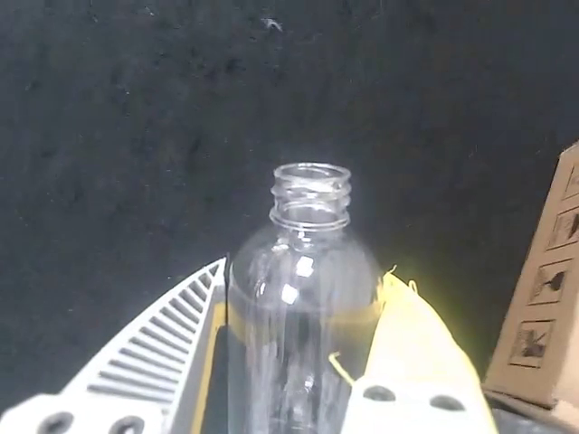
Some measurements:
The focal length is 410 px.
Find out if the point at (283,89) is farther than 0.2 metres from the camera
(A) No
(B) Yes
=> B
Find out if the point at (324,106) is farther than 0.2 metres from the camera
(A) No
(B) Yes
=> B
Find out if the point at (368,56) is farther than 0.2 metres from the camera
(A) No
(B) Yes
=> B
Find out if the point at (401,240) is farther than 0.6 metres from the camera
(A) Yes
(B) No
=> B
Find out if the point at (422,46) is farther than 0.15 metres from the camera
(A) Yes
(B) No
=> A
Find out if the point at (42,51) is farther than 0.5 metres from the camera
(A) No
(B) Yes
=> A
